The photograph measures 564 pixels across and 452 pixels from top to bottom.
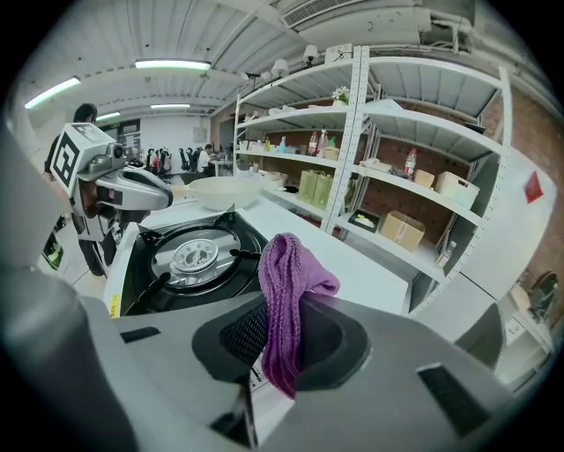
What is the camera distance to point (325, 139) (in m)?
1.049

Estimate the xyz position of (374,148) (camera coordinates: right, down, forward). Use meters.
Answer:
(0.935, -0.801, 1.096)

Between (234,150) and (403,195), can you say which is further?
(234,150)

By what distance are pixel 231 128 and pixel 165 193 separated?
328.0 cm

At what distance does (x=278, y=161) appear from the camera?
227.5cm

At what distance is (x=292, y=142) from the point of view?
1.916 meters

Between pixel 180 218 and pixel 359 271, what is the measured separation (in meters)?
0.575

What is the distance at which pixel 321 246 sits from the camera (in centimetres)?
36.9

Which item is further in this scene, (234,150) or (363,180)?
(234,150)

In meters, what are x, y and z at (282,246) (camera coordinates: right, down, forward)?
(0.000, 0.016, 0.109)

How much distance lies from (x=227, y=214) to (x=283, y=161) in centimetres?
222.6

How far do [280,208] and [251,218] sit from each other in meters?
0.155

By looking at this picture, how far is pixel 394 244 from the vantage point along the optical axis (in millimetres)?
770

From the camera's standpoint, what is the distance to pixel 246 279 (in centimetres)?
14.6

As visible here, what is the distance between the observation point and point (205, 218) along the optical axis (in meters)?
0.256

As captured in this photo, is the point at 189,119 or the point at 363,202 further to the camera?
the point at 189,119

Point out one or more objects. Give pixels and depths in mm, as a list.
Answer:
- stove (190, 260): 164 mm
- cloth (288, 270): 97 mm

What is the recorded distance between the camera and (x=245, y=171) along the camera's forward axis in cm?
197.4
